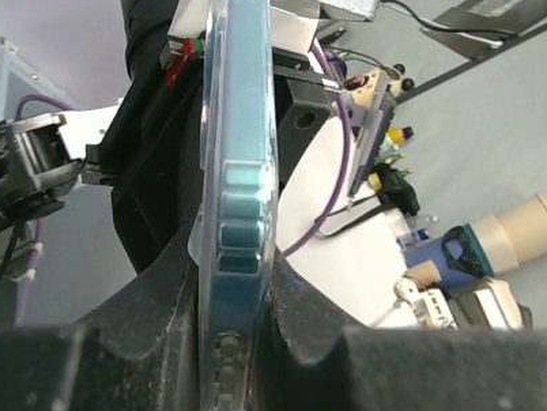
Question: How far does the cased phone at 238,174 lie from the point of view of this shot?
Options: 5.6 centimetres | 8.1 centimetres
Answer: 8.1 centimetres

Question: Looking at this photo, what's the depth of point 485,242?
Options: 222.2 centimetres | 104.9 centimetres | 470.7 centimetres
Answer: 222.2 centimetres

Question: What is the depth value of point 319,305?
Options: 1.9 centimetres | 5.3 centimetres | 8.8 centimetres | 3.2 centimetres
Answer: 8.8 centimetres

Question: What's the distance to point 504,29 from the camera position?
Options: 61.4 centimetres | 133.9 centimetres
Answer: 61.4 centimetres

Question: For this image, is point 144,140 less than 50 centimetres away from the camera?
Options: No | Yes
Answer: Yes

